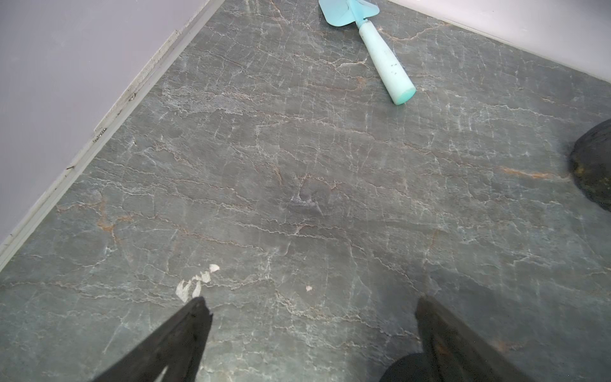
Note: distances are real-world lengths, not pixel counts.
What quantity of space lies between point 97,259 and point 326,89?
279mm

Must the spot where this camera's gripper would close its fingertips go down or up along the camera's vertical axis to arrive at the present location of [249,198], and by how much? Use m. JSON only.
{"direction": "up", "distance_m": 0.041}

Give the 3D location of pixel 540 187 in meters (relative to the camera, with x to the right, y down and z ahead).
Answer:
(0.256, 0.000, 0.236)

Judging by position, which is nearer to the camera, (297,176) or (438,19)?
(297,176)

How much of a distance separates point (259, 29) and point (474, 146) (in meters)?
0.302

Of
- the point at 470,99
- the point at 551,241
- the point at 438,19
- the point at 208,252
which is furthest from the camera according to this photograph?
the point at 438,19

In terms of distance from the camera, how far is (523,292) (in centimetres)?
20.1

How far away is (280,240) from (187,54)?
24.5 centimetres

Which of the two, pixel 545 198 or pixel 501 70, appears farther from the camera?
pixel 501 70

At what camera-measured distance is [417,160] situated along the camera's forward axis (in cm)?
23.8

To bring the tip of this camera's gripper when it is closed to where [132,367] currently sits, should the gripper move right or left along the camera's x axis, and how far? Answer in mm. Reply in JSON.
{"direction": "left", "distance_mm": 49}

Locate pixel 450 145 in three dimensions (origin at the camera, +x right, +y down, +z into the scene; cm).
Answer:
(16.3, -4.5, 24.7)

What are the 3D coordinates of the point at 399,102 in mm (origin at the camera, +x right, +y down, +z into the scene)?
(107, -94, 251)

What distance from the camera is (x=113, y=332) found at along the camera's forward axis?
0.173 metres

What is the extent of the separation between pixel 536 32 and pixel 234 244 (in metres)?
0.484

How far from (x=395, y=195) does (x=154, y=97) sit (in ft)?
0.939

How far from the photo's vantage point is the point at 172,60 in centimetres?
26.2

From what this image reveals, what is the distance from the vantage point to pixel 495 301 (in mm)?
197

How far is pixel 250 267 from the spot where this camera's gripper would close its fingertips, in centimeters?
11.3

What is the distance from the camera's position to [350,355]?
0.177 metres

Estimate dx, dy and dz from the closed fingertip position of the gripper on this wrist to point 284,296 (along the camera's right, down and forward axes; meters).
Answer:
(-0.021, 0.039, 0.093)

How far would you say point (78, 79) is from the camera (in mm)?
233

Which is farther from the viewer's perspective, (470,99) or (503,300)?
(470,99)

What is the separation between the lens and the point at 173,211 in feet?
0.677

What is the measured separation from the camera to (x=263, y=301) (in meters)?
0.186

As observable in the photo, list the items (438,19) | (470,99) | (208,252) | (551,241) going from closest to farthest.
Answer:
(208,252) → (551,241) → (470,99) → (438,19)

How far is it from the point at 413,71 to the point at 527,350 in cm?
29.4
